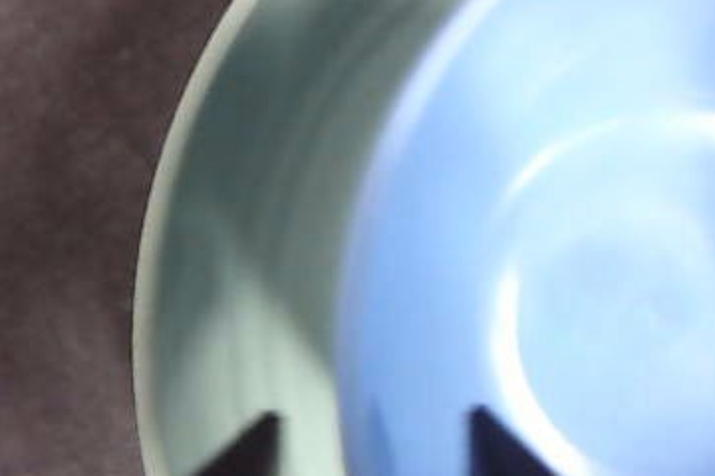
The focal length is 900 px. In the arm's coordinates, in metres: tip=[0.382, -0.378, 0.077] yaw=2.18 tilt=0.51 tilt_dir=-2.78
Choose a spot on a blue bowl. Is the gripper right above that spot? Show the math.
Blue bowl: at (678, 213)
Spot straight below the gripper: (385, 435)
Offset right in the image ≈ 0.061 m
Offset up in the image ≈ 0.037 m
Image right, in the arm's axes = (cos(yaw), sin(yaw)) = (cos(2.18), sin(2.18)) = (-0.572, 0.820)
Image up, in the arm's axes = (-sin(yaw), cos(yaw)) = (-0.820, -0.572)
Move = offset right × image right + offset up × image up = 0.061 × (-0.572, 0.820) + 0.037 × (-0.820, -0.572) = (-0.065, 0.029) m
New position = tip + move = (0.382, -0.378) + (-0.065, 0.029) = (0.317, -0.349) m
Length of the move = √((-0.065)² + 0.029²) = 0.071 m
Lined up (within 0.02 m)? 0.071 ≥ 0.02, so no
